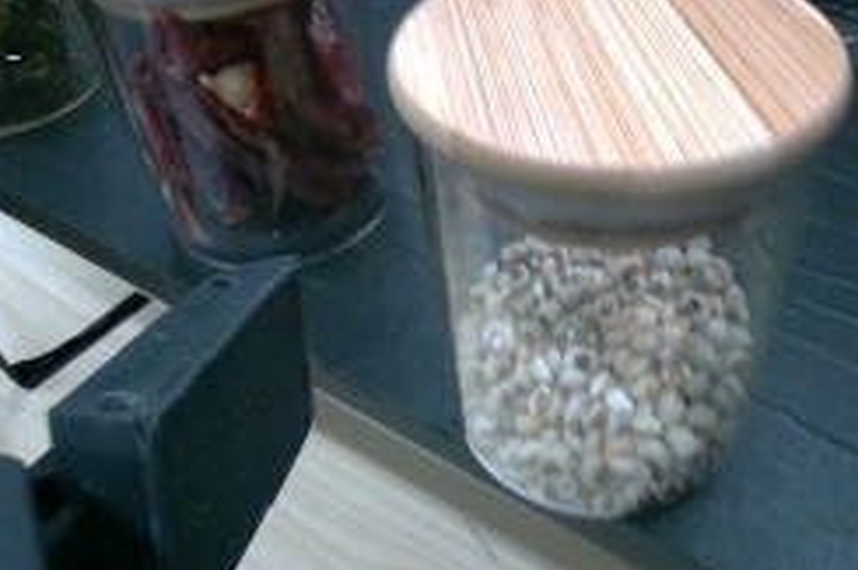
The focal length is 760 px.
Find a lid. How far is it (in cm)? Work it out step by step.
Position in the image: (618, 78)
Endpoints: (390, 89), (849, 89)
Apparent size = 849 - 390 = 459 px
Physical size ~ 6.3 cm
Distance = focal length * physical size / apparent size = 760 * 6.3 / 459 = 10.4 cm
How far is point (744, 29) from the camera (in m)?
0.12
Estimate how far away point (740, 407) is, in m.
0.14
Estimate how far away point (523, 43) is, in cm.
11.3
